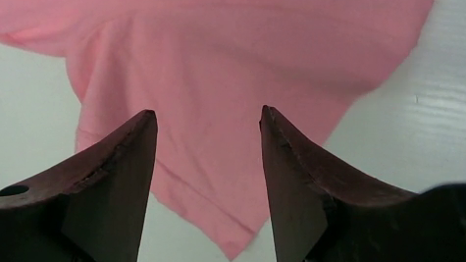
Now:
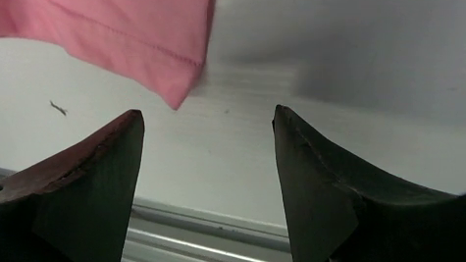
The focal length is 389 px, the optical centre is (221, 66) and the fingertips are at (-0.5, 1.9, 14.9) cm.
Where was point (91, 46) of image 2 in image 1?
[177, 199]
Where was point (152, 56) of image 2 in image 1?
[222, 219]
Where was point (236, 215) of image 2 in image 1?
out of view
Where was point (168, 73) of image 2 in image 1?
[229, 233]
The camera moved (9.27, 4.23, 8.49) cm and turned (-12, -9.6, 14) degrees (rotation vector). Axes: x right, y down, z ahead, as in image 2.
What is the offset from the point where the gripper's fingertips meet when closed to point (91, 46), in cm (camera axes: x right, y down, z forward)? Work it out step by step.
Same point in image 1: (177, 199)
Lens distortion: small
With the camera's turn undone = (177, 199) rotated by (12, 9.6, -14) degrees = (265, 112)
Disparity in x = 265 − 91 = 174 px
Pixels from centre = 265 − 221 = 44 px
Depth = (focal length × move right − pixels from centre × move ahead) ÷ disparity = (389 × 9.27 − 44 × 8.49) ÷ 174 = (3606.03 − 373.56) ÷ 174 = 3232.47 ÷ 174 = 18.6 cm
Right of the camera = (x − centre x) × depth ÷ focal length = (91 − 221) × 18.6 ÷ 389 = -6.2 cm
Down from the camera = (y − centre y) × depth ÷ focal length = (46 − 66) × 18.6 ÷ 389 = -1.0 cm
From the fingertips = (right, down, depth) − fingertips = (-6.2, -1.0, 18.6) − (-0.5, 1.9, 14.9) = (-5.7, -2.9, 3.7) cm
Between the fingers? no
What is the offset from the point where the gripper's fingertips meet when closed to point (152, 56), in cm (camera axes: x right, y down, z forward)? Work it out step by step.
Same point in image 1: (222, 219)
Lens distortion: small
With the camera's turn undone = (222, 219) rotated by (12, 9.6, -14) degrees = (312, 121)
Disparity in x = 312 − 152 = 160 px
Pixels from centre = 312 − 221 = 91 px
Depth = (focal length × move right − pixels from centre × move ahead) ÷ disparity = (389 × 9.27 − 91 × 8.49) ÷ 160 = (3606.03 − 772.59) ÷ 160 = 2833.44 ÷ 160 = 17.7 cm
Right of the camera = (x − centre x) × depth ÷ focal length = (152 − 221) × 17.7 ÷ 389 = -3.1 cm
Down from the camera = (y − centre y) × depth ÷ focal length = (56 − 66) × 17.7 ÷ 389 = -0.5 cm
From the fingertips = (right, down, depth) − fingertips = (-3.1, -0.5, 17.7) − (-0.5, 1.9, 14.9) = (-2.6, -2.4, 2.8) cm
Between the fingers? no
